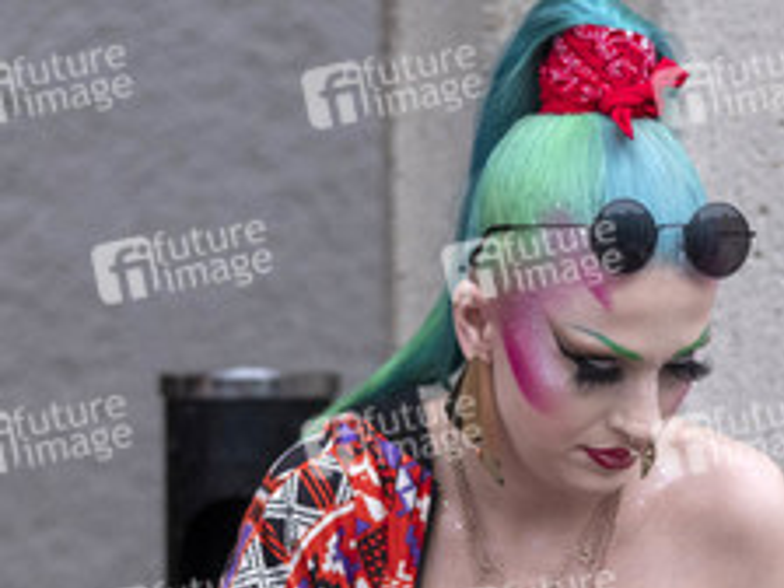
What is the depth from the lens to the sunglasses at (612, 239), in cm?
406.1
